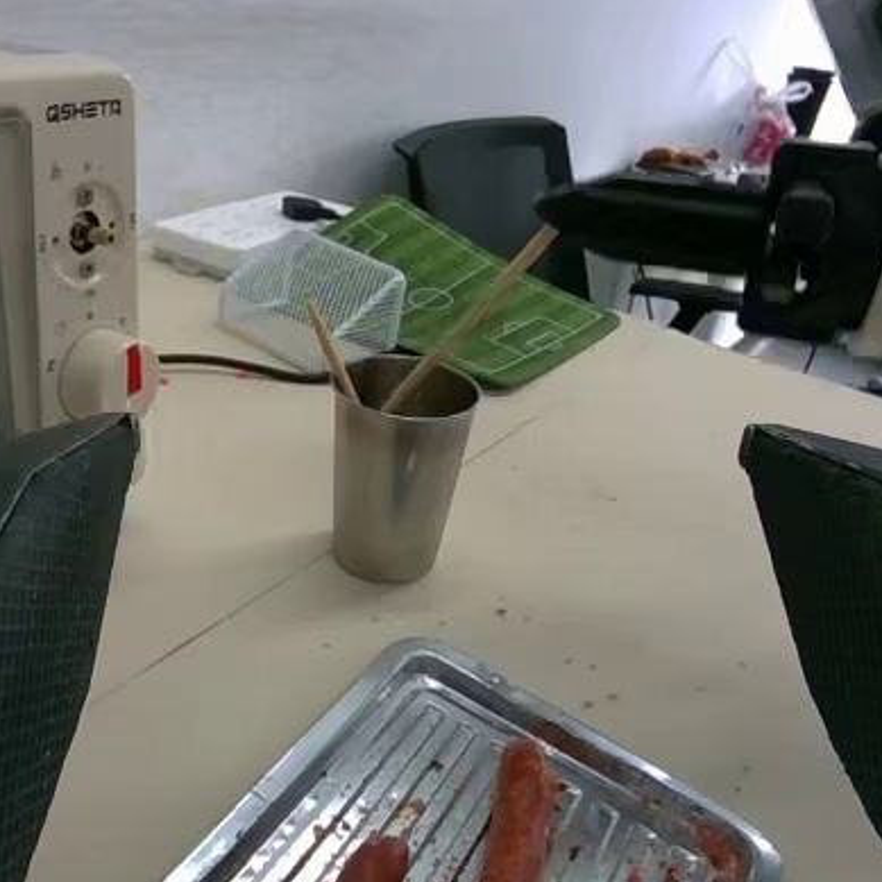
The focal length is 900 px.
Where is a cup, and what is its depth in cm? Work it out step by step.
Position in the image: (400, 463)
Edges: (357, 576), (407, 399)
Apparent size = √((407 − 357)² + (576 − 399)²) = 184 px
Real size ≈ 8.1 cm
Distance = focal length × real size ÷ apparent size = 900 × 8.1 ÷ 184 = 39.6 cm
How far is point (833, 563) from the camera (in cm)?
8.3
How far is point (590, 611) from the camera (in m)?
0.389
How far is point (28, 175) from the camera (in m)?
0.278
